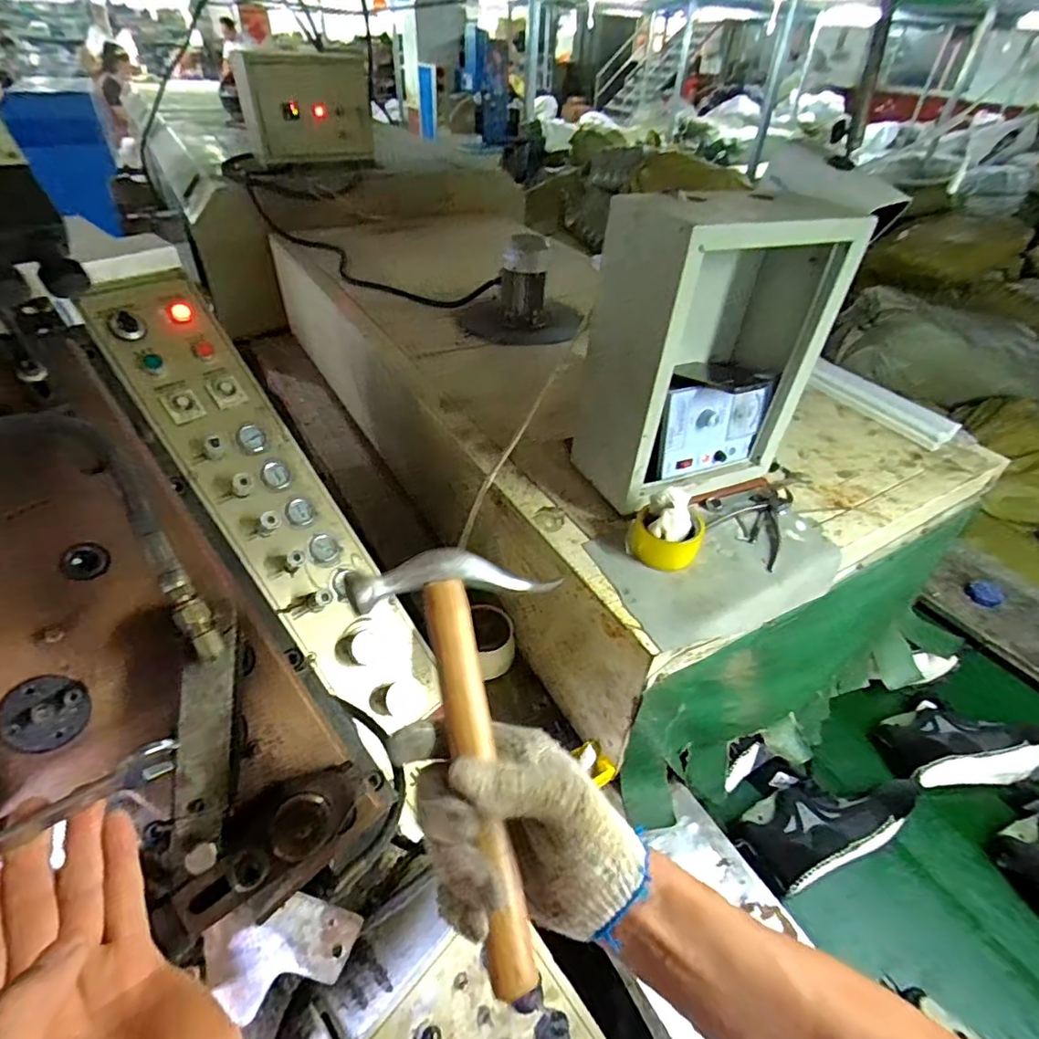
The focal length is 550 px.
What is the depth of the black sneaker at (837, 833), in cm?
87.1
